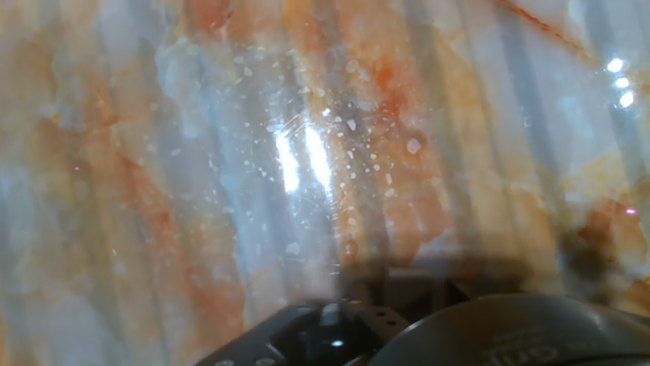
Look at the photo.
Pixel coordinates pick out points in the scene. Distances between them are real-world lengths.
Measure pixel (236, 180) to pixel (68, 313), straight line. A rough figure will do.
Answer:
Best guess: 0.10 m.
What's the depth of pixel (68, 313) in this frame? A rough figure will do.
Answer:
Roughly 0.23 m.
From pixel (325, 111), how far is pixel (348, 50)? A rough figure will do.
Answer:
Around 0.03 m.
Are the camera and pixel (325, 111) separated by more than 0.4 m? True or false?
Answer:
false
